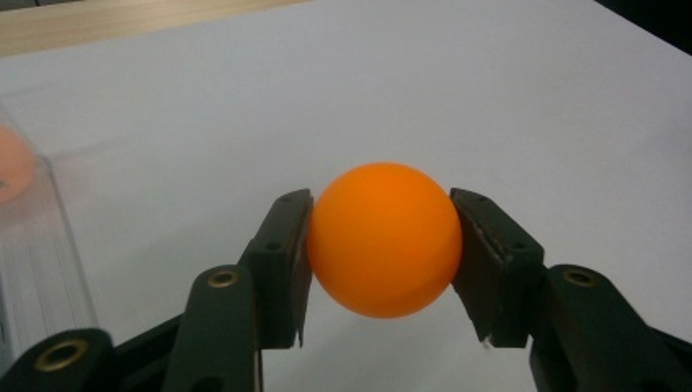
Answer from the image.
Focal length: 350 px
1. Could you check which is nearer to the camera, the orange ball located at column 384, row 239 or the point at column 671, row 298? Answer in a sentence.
Of the orange ball located at column 384, row 239 and the point at column 671, row 298, nearest the camera position is the orange ball located at column 384, row 239.
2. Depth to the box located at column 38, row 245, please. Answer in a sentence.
The box located at column 38, row 245 has a depth from the camera of 17.1 centimeters.
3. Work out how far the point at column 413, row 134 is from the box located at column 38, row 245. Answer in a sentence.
Measured in 3D, the distance from the point at column 413, row 134 to the box located at column 38, row 245 is 22.6 centimeters.
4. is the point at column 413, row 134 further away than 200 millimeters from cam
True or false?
True.
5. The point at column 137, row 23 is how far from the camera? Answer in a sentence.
The distance from the camera to the point at column 137, row 23 is 31.4 centimeters.
